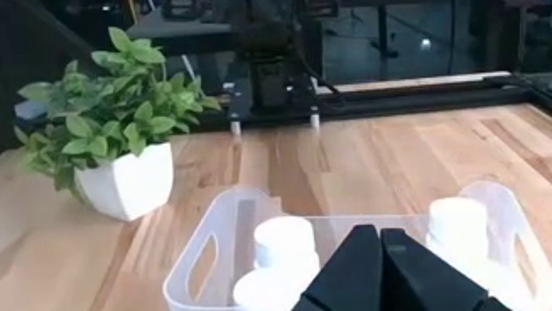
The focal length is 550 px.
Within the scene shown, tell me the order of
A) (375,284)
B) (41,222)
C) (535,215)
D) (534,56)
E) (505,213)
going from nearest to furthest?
(375,284)
(505,213)
(535,215)
(41,222)
(534,56)

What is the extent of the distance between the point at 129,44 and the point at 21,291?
218mm

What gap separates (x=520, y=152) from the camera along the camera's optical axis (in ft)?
1.953

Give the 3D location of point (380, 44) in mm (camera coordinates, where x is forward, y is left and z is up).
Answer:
(3166, -621, 649)

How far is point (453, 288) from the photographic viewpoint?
74 millimetres

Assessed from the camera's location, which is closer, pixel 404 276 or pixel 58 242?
pixel 404 276

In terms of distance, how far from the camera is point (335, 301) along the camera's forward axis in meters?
0.072

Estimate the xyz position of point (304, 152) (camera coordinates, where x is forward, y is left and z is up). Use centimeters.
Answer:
(66.0, -3.7, 0.3)

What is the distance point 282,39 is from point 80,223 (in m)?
0.337

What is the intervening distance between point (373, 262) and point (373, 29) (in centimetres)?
323.1

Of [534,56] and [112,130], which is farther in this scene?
[534,56]

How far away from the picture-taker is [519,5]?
2.354 m

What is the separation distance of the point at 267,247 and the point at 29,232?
0.324m

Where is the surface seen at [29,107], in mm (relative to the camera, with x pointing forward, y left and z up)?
(775, 329, 65)

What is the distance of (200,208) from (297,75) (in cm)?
29.3

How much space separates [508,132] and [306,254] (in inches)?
17.75

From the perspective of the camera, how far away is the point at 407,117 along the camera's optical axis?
0.745 metres

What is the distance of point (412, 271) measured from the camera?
0.082m

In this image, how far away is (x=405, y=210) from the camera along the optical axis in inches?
19.79

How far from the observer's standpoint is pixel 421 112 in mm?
762

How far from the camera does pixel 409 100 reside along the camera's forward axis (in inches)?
30.82

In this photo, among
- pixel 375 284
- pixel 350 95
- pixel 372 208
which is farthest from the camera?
pixel 350 95

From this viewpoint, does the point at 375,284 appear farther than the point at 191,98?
No
